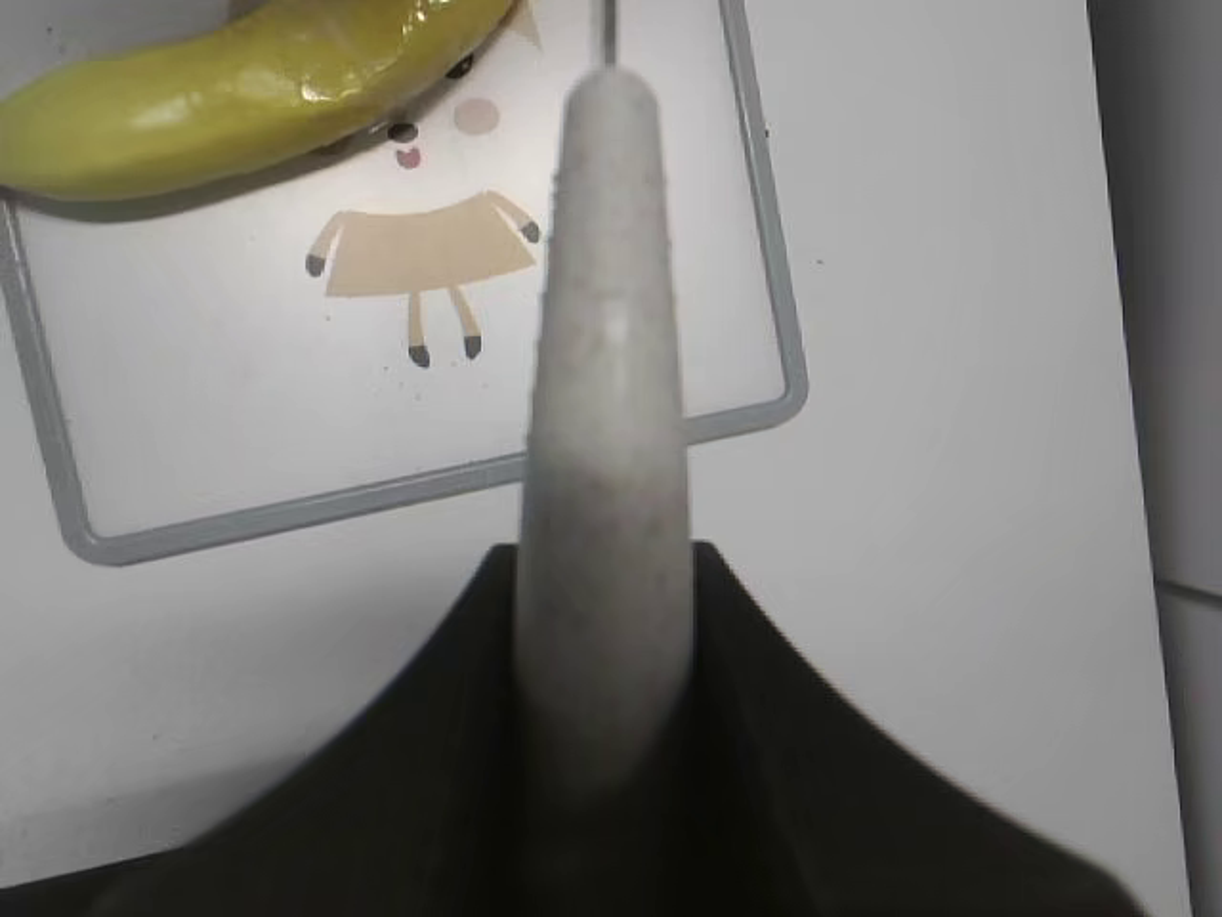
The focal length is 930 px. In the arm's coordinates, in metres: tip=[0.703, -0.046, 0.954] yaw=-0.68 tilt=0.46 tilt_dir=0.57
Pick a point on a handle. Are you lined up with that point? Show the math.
Handle: at (602, 440)
Where the gripper would land: (605, 619)
Offset right in the image ≈ -0.006 m
Offset up in the image ≈ 0.023 m
Image right, in the arm's axes = (cos(yaw), sin(yaw)) = (cos(-0.68), sin(-0.68)) = (0.778, -0.629)
Image up, in the arm's axes = (-sin(yaw), cos(yaw)) = (0.629, 0.778)
Move = offset right × image right + offset up × image up = -0.006 × (0.778, -0.629) + 0.023 × (0.629, 0.778) = (0.010, 0.022) m
New position = tip + move = (0.703, -0.046) + (0.010, 0.022) = (0.713, -0.024) m
Distance to move = √(0.010² + 0.022²) = 0.024 m
Lined up (within 0.02 m)? 0.024 ≥ 0.02, so no
